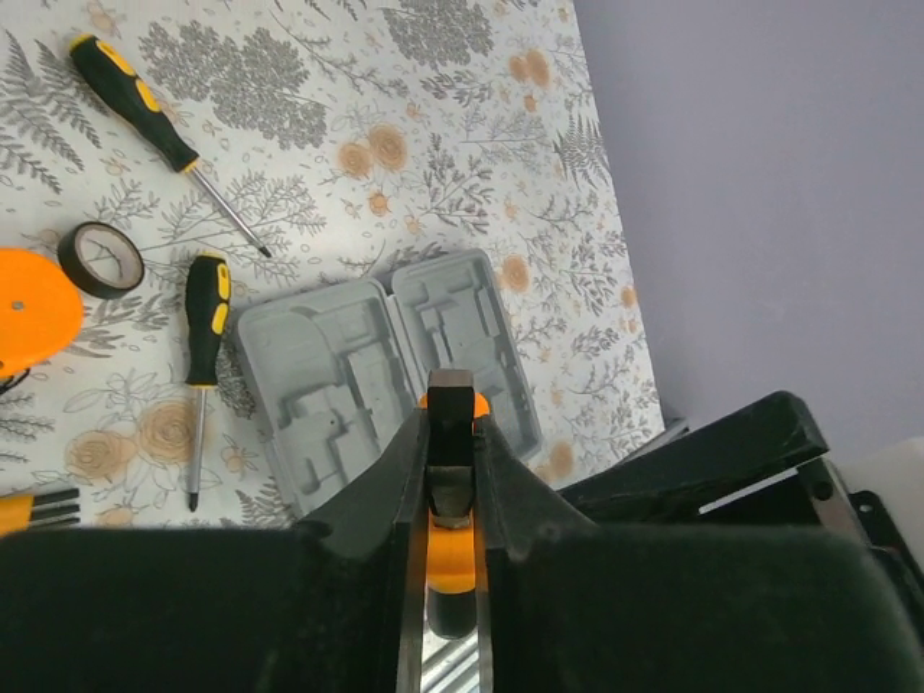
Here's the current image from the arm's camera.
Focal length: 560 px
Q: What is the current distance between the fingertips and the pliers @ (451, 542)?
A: 1.2 inches
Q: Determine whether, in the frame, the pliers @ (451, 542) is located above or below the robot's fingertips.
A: below
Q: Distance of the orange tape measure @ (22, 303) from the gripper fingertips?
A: 10.0 inches
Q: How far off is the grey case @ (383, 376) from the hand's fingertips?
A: 11.4 inches
